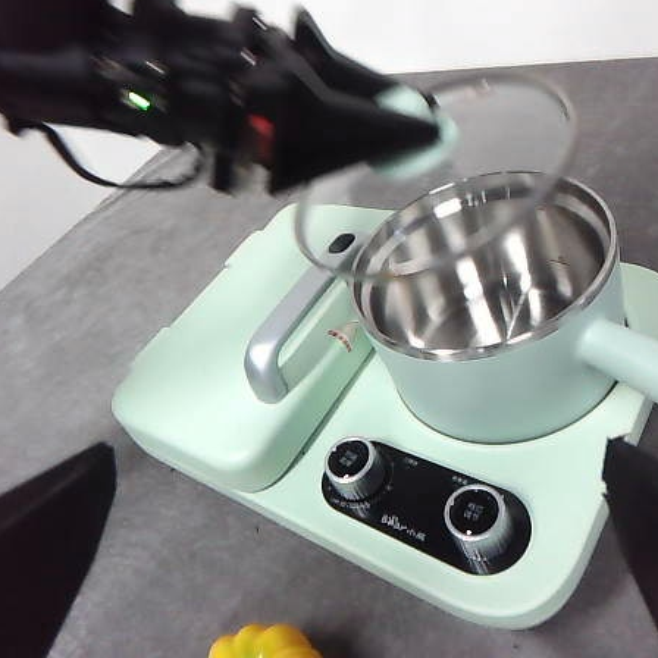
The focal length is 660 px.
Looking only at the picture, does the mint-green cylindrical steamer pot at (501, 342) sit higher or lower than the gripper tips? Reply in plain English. The mint-green cylindrical steamer pot at (501, 342) is higher in the picture.
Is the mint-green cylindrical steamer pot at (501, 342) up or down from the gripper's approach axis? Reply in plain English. To aim directly at the mint-green cylindrical steamer pot at (501, 342), the end effector must shift, in its own frame, down.
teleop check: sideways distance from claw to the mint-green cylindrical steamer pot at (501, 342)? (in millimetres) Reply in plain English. Centering the tool tip on the mint-green cylindrical steamer pot at (501, 342) calls for a sideways translation of 72 mm to the right.
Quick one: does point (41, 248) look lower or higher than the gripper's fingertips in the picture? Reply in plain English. In the picture, point (41, 248) appears higher than the gripper's fingertips.
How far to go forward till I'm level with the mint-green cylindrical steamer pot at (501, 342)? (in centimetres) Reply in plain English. The mint-green cylindrical steamer pot at (501, 342) lies ahead of the gripper tips, along the gripper axis, by 20.0 cm.
